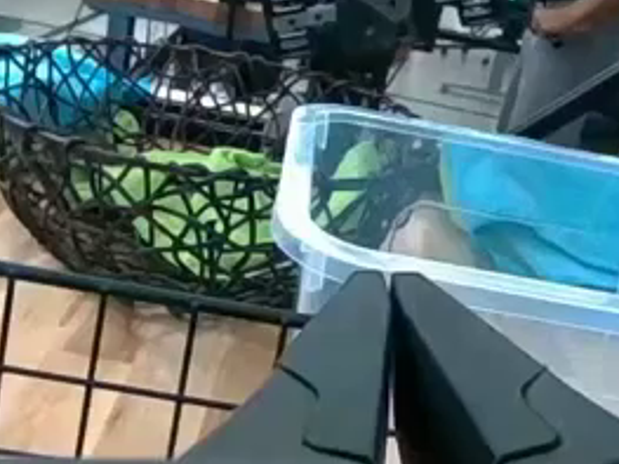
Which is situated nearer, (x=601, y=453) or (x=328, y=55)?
(x=601, y=453)

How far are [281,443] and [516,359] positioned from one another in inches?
1.11

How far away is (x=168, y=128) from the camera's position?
2.468ft

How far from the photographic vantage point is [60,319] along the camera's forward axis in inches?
17.83

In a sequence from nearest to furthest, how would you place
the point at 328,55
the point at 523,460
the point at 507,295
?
1. the point at 523,460
2. the point at 507,295
3. the point at 328,55

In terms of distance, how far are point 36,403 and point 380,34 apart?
345 millimetres

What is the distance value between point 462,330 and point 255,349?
0.386 meters

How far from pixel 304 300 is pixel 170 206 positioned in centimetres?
21.5

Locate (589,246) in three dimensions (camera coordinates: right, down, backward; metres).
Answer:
(0.158, 0.008, -0.428)

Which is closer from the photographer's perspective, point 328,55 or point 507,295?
point 507,295

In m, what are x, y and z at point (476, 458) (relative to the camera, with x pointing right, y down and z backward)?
(0.015, 0.020, -0.067)

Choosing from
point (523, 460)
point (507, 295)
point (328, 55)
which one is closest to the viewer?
point (523, 460)

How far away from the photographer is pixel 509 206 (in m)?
0.425

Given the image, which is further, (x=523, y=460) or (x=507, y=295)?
(x=507, y=295)

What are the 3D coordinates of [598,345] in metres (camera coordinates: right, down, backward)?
(0.097, 0.037, -0.255)

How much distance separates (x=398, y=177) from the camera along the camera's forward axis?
0.422 m

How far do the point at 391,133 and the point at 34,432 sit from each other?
0.763ft

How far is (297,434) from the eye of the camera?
6.4 cm

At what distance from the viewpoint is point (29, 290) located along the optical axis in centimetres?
47.4

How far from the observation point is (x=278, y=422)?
0.214ft

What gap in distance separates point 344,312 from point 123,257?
0.390 m

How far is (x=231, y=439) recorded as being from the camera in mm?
63

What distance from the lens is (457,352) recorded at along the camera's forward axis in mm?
79
